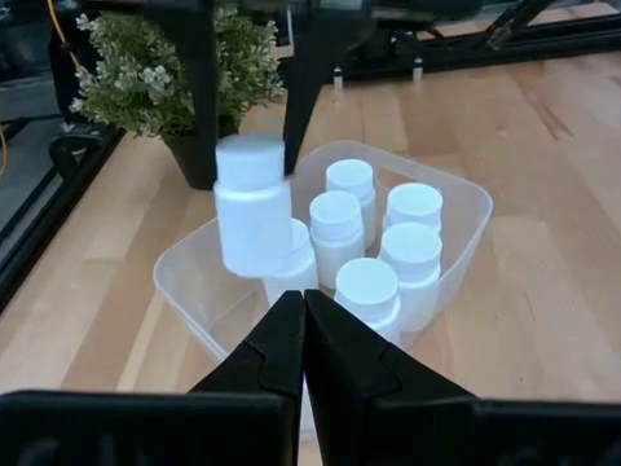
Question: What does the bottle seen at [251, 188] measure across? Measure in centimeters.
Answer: Around 3.9 cm.

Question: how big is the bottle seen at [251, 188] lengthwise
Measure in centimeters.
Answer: Around 7.8 cm.

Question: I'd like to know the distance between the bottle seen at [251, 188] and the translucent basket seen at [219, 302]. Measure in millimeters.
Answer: Around 158 mm.

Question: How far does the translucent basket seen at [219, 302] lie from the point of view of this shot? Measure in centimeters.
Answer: Around 34.5 cm.

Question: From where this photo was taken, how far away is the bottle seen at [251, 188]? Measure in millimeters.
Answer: Around 210 mm.

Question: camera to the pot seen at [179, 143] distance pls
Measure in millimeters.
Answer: Around 411 mm.

